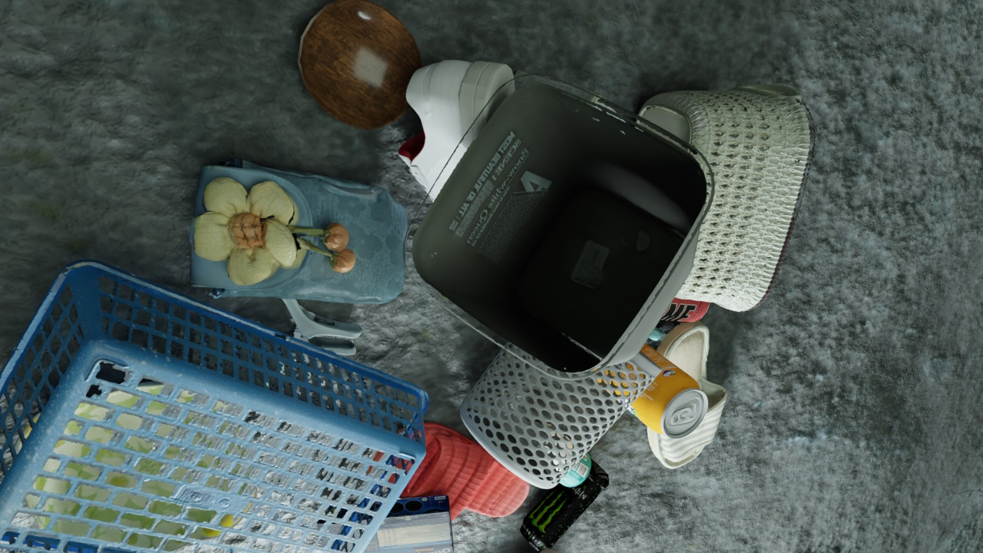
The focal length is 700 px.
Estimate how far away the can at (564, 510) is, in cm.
96.0
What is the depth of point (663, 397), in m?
0.835
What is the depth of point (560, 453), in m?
0.886
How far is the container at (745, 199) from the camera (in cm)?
77.5
